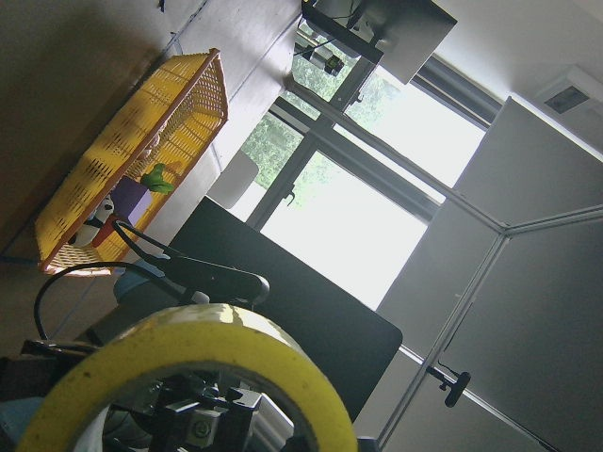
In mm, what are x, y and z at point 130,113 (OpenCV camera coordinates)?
(-252, -169, 644)

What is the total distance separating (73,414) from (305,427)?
0.06 metres

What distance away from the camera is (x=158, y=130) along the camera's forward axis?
622 millimetres

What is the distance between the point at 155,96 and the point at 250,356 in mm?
612

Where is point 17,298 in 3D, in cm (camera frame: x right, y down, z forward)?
(-46.8, 11.6, 71.9)

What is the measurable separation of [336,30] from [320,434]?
4.443ft

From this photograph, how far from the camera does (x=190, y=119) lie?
0.89m

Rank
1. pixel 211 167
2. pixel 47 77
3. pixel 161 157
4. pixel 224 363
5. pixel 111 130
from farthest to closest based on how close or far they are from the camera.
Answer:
pixel 211 167 → pixel 161 157 → pixel 111 130 → pixel 47 77 → pixel 224 363

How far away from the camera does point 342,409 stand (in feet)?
0.42

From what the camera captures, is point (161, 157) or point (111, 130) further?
point (161, 157)

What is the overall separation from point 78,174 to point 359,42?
0.97 m

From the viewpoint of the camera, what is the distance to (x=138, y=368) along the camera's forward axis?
0.375 ft

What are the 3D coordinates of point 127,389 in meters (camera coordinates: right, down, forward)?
(-0.045, 0.042, 0.114)

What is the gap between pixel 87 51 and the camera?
50.4cm

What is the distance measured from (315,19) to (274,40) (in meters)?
0.26

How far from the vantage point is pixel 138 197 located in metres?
0.76

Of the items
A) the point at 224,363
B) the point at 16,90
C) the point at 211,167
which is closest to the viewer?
the point at 224,363

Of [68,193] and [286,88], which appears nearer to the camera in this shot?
[68,193]

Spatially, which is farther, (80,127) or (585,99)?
(585,99)

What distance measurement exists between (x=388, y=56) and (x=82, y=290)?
1.13 meters

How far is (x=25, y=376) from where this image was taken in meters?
0.24

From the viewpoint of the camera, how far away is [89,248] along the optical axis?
802mm

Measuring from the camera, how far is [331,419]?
0.13 m
